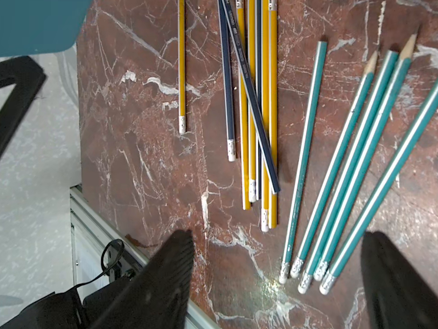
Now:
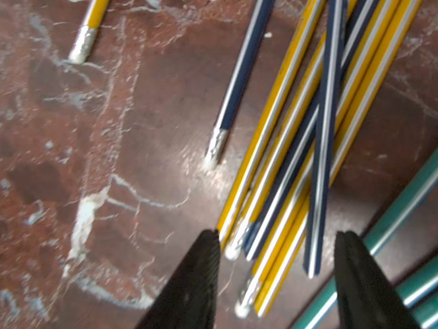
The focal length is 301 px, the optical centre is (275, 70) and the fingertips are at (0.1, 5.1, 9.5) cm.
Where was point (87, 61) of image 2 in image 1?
[186, 131]
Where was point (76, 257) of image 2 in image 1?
[206, 227]
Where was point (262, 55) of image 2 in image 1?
[236, 98]
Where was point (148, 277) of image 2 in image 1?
[231, 227]
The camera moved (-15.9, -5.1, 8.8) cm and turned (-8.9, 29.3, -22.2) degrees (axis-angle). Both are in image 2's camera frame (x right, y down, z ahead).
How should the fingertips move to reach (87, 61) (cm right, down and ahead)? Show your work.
Same point in image 1: (186, 131)
Lens distortion: small
Without the rotation = (186, 131) rotated by (8.9, -29.3, 22.2) degrees = (-43, 8)
Disparity in x = -43 − 87 = -130 px
Pixels from centre = -43 − 275 = -318 px
Depth = (focal length × move right − pixels from centre × move ahead) / disparity = (301 × (-15.9) − (-318) × 8.8) / (-130) = (-4785.9 − (-2798.4)) / (-130) = -1987.5 / (-130) = 15.3 cm
Right of the camera = (x − centre x) × depth / focal length = (87 − 275) × 15.3 / 301 = -9.6 cm
Down from the camera = (y − centre y) × depth / focal length = (61 − 70) × 15.3 / 301 = -0.5 cm
Offset = (right, down, depth) − fingertips = (-9.6, -0.5, 15.3) − (0.1, 5.1, 9.5) = (-9.7, -5.6, 5.8) cm
Would the fingertips close on that exact spot? no
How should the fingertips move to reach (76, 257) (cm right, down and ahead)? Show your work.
Same point in image 1: (206, 227)
Lens distortion: small
Without the rotation = (206, 227) rotated by (8.9, -29.3, 22.2) degrees = (-51, 134)
Disparity in x = -51 − 76 = -127 px
Pixels from centre = -51 − 275 = -326 px
Depth = (focal length × move right − pixels from centre × move ahead) / disparity = (301 × (-15.9) − (-326) × 8.8) / (-127) = (-4785.9 − (-2868.8)) / (-127) = -1917.1 / (-127) = 15.1 cm
Right of the camera ≈ -10.0 cm
Down from the camera ≈ 8.7 cm
Offset = (right, down, depth) − fingertips = (-10.0, 8.7, 15.1) − (0.1, 5.1, 9.5) = (-10.1, 3.6, 5.6) cm
Would the fingertips close on that exact spot? no
